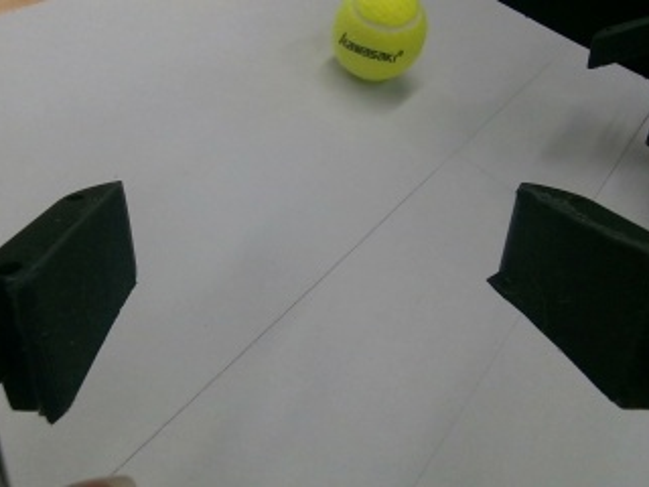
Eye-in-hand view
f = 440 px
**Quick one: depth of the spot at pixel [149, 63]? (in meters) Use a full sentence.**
Measured from the camera, the spot at pixel [149, 63] is 0.299 m away.

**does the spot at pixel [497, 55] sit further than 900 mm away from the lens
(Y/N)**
N

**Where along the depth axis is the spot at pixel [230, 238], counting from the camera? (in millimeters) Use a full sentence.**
The range from the camera to the spot at pixel [230, 238] is 235 mm.

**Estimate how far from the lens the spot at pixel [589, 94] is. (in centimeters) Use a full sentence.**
The spot at pixel [589, 94] lies at roughly 40.8 cm from the camera.

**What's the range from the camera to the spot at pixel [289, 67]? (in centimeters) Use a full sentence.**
Looking through the camera, the spot at pixel [289, 67] is about 33.3 cm away.

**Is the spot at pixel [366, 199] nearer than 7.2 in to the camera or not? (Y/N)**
N

